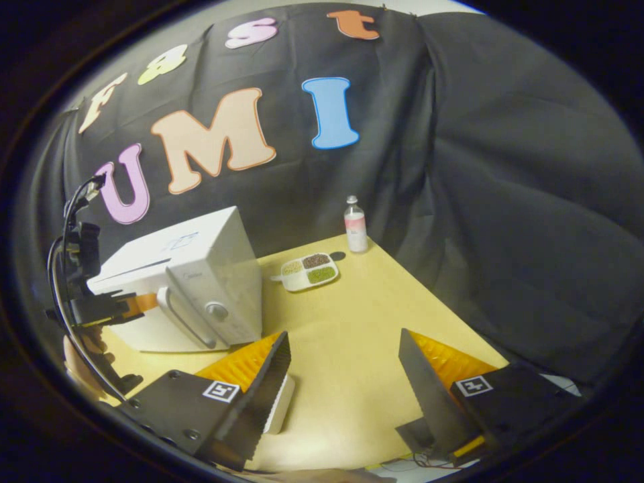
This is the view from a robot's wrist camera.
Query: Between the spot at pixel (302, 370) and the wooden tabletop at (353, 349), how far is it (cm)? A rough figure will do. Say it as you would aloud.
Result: ten centimetres
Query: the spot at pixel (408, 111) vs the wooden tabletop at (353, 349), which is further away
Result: the spot at pixel (408, 111)
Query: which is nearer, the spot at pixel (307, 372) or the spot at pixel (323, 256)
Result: the spot at pixel (307, 372)
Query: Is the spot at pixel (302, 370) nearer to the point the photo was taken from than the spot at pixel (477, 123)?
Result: yes
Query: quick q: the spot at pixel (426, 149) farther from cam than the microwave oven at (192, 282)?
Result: yes
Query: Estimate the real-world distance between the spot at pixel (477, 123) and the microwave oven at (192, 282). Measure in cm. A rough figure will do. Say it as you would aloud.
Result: ninety centimetres
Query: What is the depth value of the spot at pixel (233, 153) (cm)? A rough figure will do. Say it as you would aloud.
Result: fifty-six centimetres
